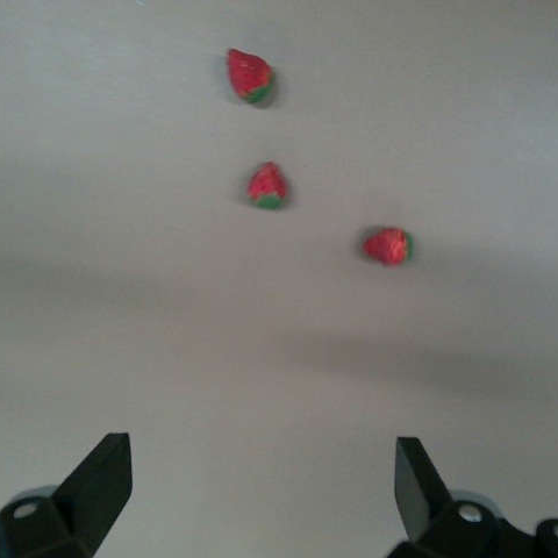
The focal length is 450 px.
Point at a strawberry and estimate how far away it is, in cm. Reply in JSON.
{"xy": [251, 76], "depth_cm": 32.4}
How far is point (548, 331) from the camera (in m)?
0.402
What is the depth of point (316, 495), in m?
0.455
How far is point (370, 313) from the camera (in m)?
0.400
